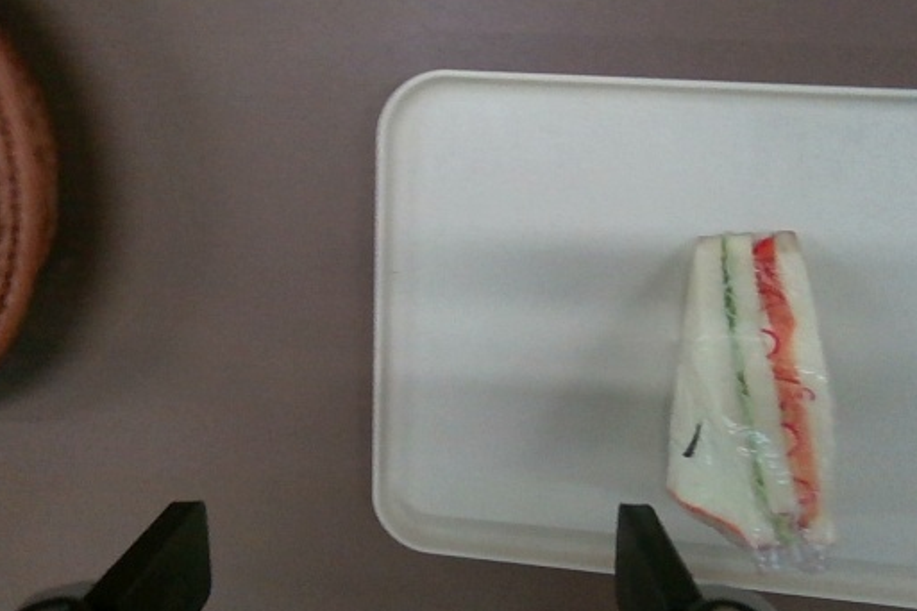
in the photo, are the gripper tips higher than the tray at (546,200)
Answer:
no
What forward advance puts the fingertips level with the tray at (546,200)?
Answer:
200 mm
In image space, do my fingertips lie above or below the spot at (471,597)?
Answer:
above
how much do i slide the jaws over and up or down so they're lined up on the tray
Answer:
right 52 mm, then up 65 mm
